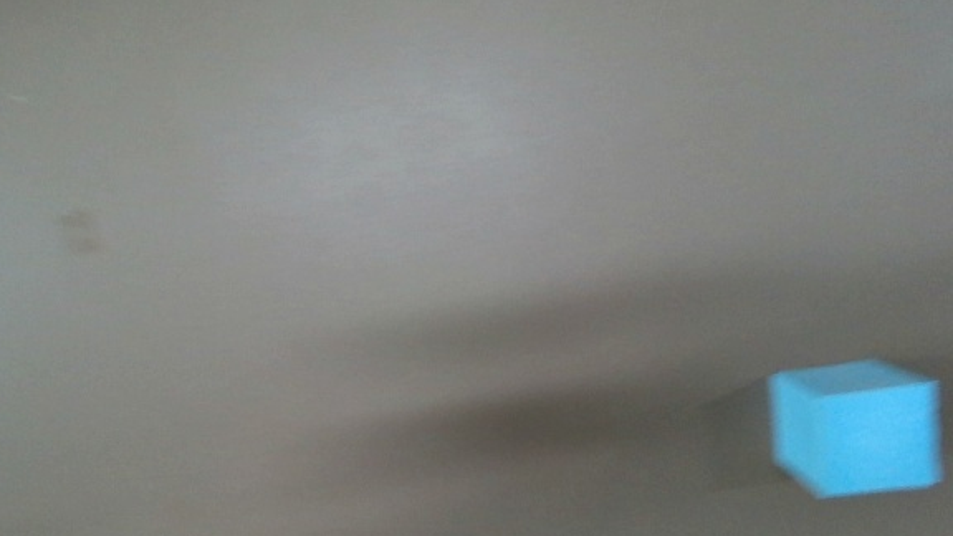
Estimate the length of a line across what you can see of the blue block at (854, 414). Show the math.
Physical size ≈ 7.7 cm
Opposite edges: (849, 362), (862, 492)
Size in the image = √((862 − 849)² + (492 − 362)²) = 131 px
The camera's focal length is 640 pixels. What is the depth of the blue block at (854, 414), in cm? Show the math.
Depth = focal length × physical size ÷ size in the image = 640 × 7.7 ÷ 131 = 37.6 cm
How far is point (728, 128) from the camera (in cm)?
37.4
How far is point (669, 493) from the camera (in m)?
0.413
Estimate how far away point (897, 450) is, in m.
0.353
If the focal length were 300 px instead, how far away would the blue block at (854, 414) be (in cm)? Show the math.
Depth = focal length × physical size ÷ size in the image = 300 × 7.7 ÷ 131 = 17.6 cm
